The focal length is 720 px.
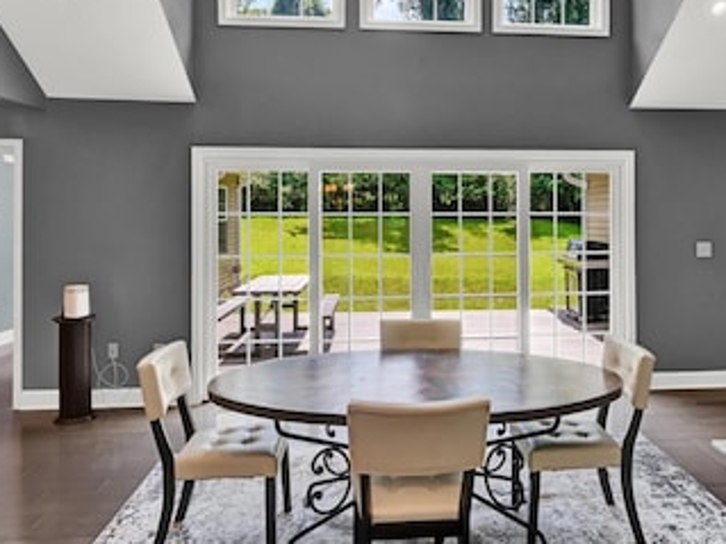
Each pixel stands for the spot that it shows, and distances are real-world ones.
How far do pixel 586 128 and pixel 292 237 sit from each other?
8.36 ft

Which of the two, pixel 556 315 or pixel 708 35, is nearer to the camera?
pixel 708 35

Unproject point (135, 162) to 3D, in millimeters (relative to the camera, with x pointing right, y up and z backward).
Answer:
(-1738, 865, -5791)

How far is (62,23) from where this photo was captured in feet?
15.8

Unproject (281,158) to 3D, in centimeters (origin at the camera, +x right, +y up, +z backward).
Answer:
(-63, 91, -578)

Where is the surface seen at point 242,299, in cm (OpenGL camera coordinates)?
(-94, -20, -599)

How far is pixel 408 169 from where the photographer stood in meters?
5.79

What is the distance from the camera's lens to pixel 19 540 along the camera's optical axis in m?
3.57

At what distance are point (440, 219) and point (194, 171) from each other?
1963 millimetres

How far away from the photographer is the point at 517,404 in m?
2.84

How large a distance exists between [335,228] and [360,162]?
0.57m

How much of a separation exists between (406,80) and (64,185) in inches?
108

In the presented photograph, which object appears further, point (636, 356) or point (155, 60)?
point (155, 60)

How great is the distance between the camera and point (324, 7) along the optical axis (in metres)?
5.71

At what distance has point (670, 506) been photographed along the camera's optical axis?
11.6 feet

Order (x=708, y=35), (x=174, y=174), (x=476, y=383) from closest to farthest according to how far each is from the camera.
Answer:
(x=476, y=383) < (x=708, y=35) < (x=174, y=174)

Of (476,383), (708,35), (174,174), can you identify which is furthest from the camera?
(174,174)

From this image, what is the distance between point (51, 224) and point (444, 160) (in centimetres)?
307

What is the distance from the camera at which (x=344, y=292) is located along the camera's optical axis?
5953 millimetres

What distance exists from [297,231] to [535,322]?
209 cm

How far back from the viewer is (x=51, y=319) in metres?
5.86

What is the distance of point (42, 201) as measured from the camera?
5.80m
